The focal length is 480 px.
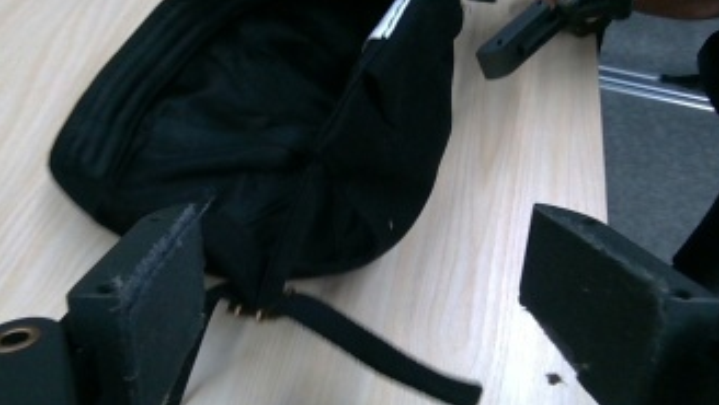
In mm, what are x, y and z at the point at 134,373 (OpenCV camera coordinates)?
(-33, 25, 66)

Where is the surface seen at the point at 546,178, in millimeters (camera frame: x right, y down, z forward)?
(105, -14, 277)

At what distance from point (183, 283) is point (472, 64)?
283 millimetres

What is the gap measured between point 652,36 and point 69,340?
170.0 cm

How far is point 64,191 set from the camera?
0.22 metres

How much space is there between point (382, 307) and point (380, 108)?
0.10 metres

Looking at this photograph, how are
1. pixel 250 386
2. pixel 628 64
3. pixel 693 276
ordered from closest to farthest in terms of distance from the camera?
1. pixel 250 386
2. pixel 693 276
3. pixel 628 64

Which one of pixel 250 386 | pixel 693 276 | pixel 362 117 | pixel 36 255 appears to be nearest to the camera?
pixel 362 117

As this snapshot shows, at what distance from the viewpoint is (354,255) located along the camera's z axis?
0.19 meters

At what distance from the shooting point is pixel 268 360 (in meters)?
0.21

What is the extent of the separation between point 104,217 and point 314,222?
119 mm

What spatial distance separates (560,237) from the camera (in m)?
0.09

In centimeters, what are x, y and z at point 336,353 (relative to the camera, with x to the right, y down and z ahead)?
(-1.1, 6.8, 21.2)

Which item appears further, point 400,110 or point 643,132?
point 643,132

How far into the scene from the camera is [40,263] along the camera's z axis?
0.724 feet

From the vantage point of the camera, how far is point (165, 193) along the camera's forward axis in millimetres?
244

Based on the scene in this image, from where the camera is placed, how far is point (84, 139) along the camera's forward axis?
0.770 ft

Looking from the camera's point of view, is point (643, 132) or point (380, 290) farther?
point (643, 132)

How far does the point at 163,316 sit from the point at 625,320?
2.87 inches

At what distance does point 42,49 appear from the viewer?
30.1 centimetres

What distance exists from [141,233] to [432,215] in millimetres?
191

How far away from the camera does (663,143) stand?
1.20 m

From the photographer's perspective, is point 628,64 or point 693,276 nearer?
point 693,276
